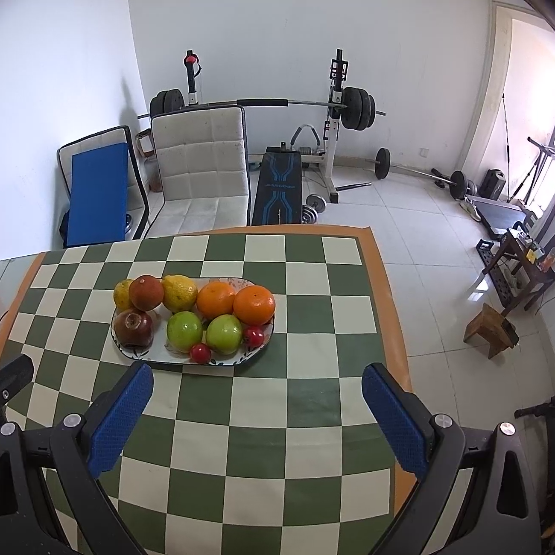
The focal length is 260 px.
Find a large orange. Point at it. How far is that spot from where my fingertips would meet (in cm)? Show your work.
Where the fingertips would meet: at (258, 362), depth ≈ 12.9 cm
Large orange: at (254, 303), depth ≈ 38.1 cm
Forward = object depth - fingertip depth = 38.1 - 12.9 = 25.2 cm
Right of the fingertips ≈ -0.3 cm
Down from the fingertips ≈ -1.7 cm
Distance = √(forward² + right² + down²) = √(25.2² + (-0.3)² + (-1.7)²) = 25.3 cm
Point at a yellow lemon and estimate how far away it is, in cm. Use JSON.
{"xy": [181, 291], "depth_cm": 39.8}
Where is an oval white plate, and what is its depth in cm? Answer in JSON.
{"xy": [159, 351], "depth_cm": 39.5}
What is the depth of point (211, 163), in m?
1.029
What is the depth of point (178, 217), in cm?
107.5
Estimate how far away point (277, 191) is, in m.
1.589
